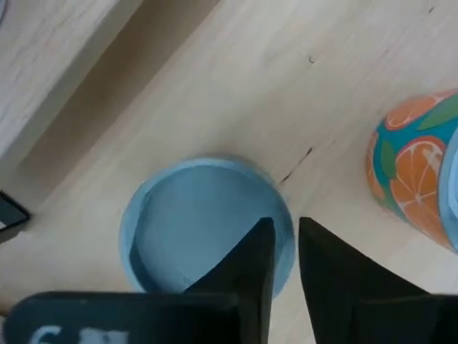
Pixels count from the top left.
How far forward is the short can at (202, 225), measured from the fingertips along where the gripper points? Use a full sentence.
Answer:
Measured along the approach axis, the fingertips are short of the short can at (202, 225) by 0.7 inches.
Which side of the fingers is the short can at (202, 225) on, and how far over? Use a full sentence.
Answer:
The off-center distance of the short can at (202, 225) from the gripper centerline is 1.3 inches left.
